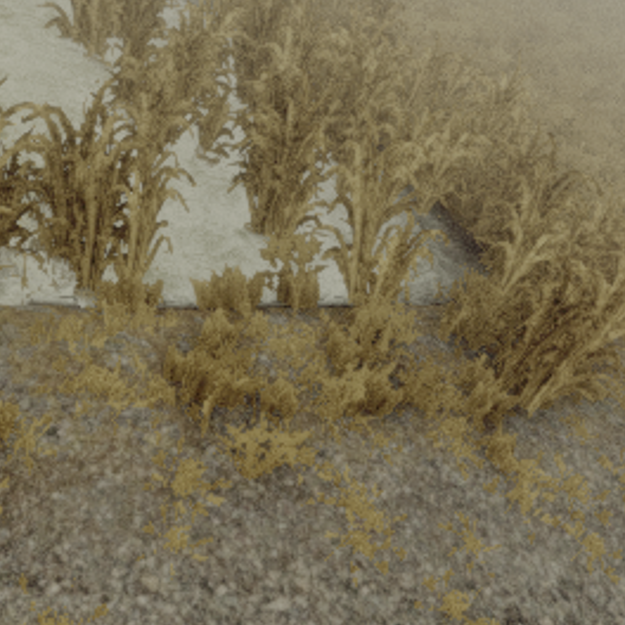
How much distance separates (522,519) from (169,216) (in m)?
4.62

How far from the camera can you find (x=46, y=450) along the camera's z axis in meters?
5.28

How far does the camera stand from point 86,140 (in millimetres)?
6309

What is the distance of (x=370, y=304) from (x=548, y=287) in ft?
5.24

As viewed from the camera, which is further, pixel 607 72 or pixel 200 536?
pixel 607 72

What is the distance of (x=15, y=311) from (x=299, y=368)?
92.2 inches

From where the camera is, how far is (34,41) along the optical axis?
975 cm

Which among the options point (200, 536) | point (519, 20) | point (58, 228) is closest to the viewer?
point (200, 536)

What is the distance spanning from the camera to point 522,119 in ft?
34.4

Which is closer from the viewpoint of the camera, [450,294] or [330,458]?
[330,458]

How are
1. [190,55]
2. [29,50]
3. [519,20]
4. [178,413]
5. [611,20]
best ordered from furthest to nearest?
[611,20], [519,20], [29,50], [190,55], [178,413]

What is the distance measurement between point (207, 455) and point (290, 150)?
323 centimetres

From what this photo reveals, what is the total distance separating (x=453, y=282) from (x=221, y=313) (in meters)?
3.41

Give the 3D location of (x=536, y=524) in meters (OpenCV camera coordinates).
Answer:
(1.84, 1.65, 6.55)

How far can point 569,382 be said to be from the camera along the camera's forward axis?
714cm

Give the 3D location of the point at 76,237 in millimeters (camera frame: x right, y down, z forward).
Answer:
(-1997, -684, 6534)

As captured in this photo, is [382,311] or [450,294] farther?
[450,294]

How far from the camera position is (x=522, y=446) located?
713 centimetres

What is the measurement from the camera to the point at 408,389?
6.85 metres

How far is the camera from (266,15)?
940 cm

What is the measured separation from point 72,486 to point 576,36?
56.3ft

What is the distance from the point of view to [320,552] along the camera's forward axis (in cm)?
561

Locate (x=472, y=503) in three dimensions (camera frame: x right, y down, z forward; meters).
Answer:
(1.30, 1.45, 6.44)
